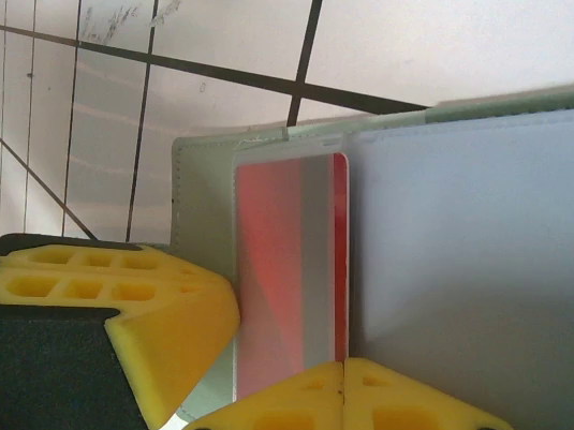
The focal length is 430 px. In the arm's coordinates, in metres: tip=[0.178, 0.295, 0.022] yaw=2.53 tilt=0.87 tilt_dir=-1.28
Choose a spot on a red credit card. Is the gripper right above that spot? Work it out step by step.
Red credit card: pixel (293, 202)
Spot straight below the gripper: (364, 375)
Gap right in the image ≈ -0.021 m
Gap up in the image ≈ 0.042 m
Image right, in the arm's axes = (cos(yaw), sin(yaw)) = (cos(2.53), sin(2.53)) = (-0.819, 0.574)
Image up, in the arm's axes = (-sin(yaw), cos(yaw)) = (-0.574, -0.819)
Move = gap right × image right + gap up × image up = -0.021 × (-0.819, 0.574) + 0.042 × (-0.574, -0.819) = (-0.007, -0.046) m
Target = tip + move = (0.178, 0.295) + (-0.007, -0.046) = (0.171, 0.249) m
Length of the move = √((-0.007)² + (-0.046)²) = 0.047 m
Lined up (within 0.02 m)? 0.047 ≥ 0.02, so no
